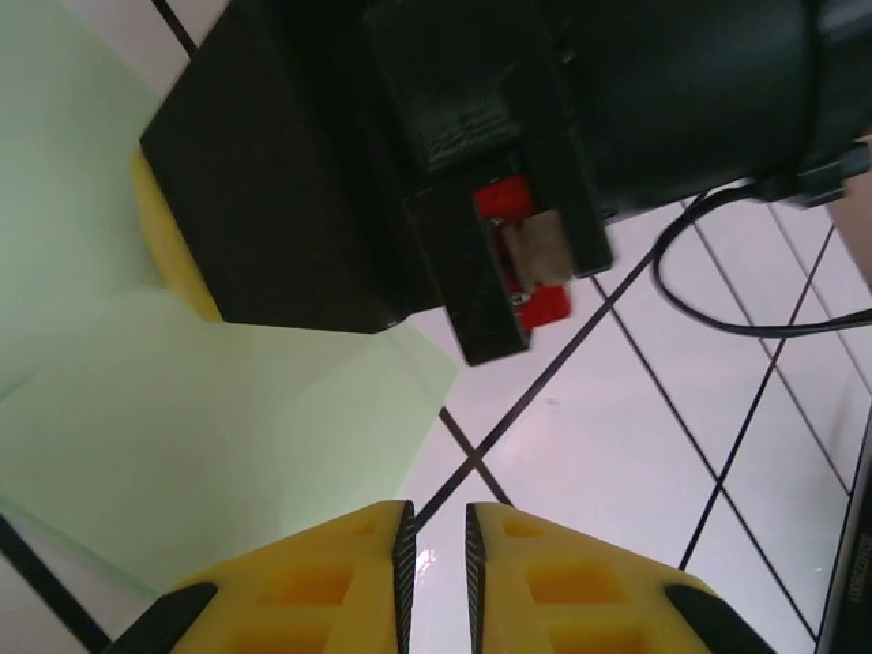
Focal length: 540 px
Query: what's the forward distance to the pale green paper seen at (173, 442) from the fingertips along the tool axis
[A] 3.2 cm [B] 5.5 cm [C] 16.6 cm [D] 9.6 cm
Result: A
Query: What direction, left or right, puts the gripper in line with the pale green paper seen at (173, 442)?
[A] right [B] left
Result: B
